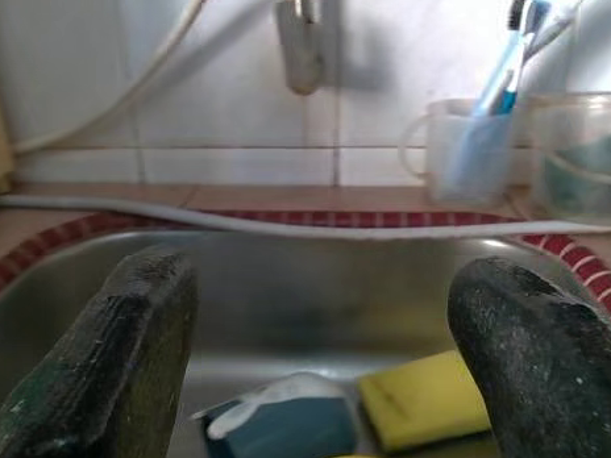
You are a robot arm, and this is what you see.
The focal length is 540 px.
How far is the blue sponge at (278, 424) from me, looking through this camera (inches)? No need to be exact. Digits only.
13
What distance separates point (131, 212) from the camera (inches)? No need to be exact. Digits only.
17
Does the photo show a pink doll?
No
Let me know the depth of point (562, 248). (Unit: inches) No need to be exact. Digits only.
15
Between the yellow sponge at (424, 400) and point (443, 223), how far is it (inches)? No need to be exact. Digits only.
5
